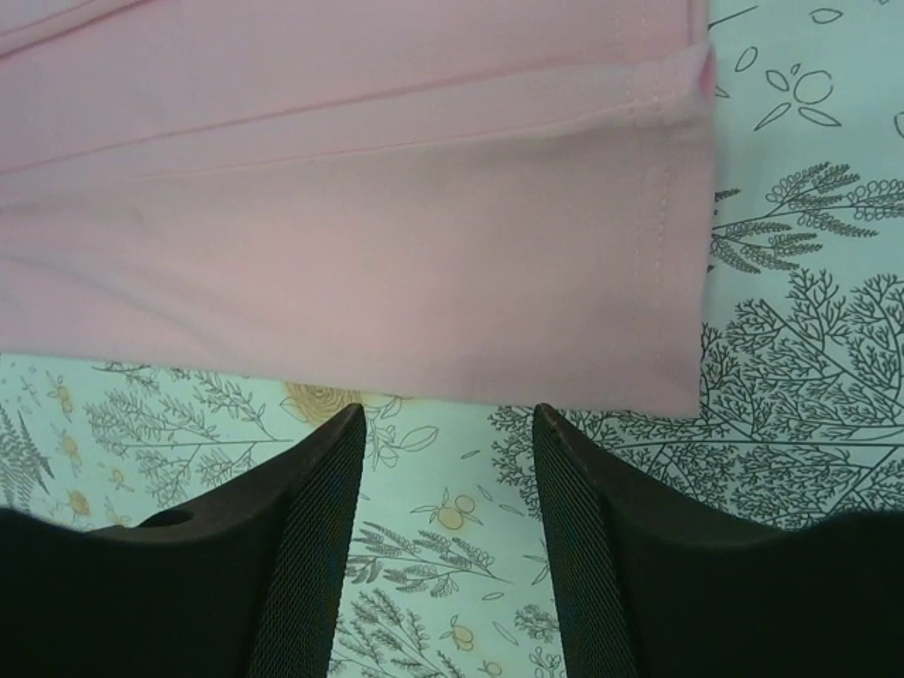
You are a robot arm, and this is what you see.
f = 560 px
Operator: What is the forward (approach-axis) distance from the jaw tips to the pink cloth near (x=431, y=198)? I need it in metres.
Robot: 0.079 metres.
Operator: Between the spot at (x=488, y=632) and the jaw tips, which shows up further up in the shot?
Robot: The jaw tips.
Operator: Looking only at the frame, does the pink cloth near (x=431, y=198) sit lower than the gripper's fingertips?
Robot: No.
